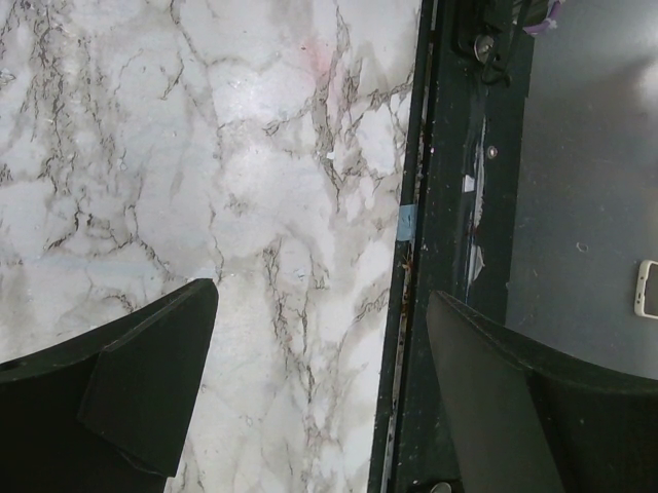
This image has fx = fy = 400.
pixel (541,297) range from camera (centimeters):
45
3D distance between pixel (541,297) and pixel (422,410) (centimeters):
20
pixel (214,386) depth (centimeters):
28
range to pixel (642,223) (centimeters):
56
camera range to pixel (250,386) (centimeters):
29
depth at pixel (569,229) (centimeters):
47
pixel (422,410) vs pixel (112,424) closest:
pixel (112,424)
